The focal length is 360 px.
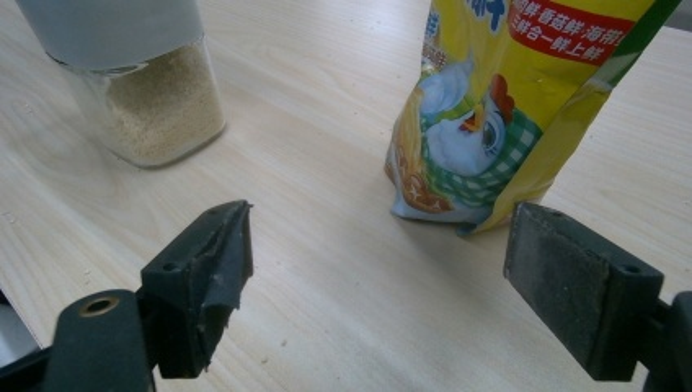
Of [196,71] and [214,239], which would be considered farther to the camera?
[196,71]

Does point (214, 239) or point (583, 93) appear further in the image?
point (583, 93)

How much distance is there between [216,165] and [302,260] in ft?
0.309

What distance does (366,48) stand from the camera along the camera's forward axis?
34.0 cm

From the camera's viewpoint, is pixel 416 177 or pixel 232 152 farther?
pixel 232 152

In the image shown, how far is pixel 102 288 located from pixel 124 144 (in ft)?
0.286

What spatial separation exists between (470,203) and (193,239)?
113 millimetres

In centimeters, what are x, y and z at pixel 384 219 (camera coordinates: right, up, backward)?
(2.1, -1.3, -19.5)

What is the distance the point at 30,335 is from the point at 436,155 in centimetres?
19.3

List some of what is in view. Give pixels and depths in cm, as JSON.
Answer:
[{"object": "jar", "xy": [139, 90], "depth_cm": 19.1}, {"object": "pouch", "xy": [505, 105], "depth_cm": 11.3}]

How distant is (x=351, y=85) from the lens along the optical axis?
29.2 centimetres

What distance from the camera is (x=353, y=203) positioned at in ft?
0.668

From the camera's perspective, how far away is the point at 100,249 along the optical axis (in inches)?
7.26

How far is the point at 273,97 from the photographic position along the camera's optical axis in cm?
28.2

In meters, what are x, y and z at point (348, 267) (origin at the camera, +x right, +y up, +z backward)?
(0.002, -0.035, -0.175)

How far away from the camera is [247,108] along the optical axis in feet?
0.892

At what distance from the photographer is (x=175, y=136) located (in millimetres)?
216

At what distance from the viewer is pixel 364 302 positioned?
0.531 feet
